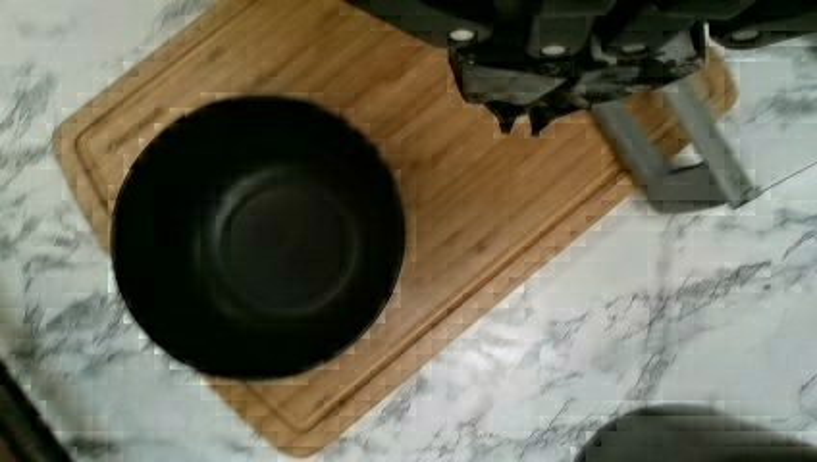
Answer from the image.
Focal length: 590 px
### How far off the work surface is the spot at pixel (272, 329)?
It's 2.9 centimeters up.

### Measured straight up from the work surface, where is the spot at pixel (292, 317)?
It's 2.1 centimeters up.

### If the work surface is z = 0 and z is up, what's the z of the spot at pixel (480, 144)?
It's 1.7 centimeters up.

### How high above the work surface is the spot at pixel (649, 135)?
It's 1.9 centimeters up.

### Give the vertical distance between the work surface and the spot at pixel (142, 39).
Its height is 0.0 centimeters.

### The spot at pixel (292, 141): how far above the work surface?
It's 3.8 centimeters up.

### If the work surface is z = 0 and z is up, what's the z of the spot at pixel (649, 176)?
It's 3.8 centimeters up.

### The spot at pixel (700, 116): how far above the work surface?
It's 7.2 centimeters up.

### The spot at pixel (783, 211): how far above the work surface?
Its height is 0.0 centimeters.

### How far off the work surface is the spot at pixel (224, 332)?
Its height is 4.6 centimeters.

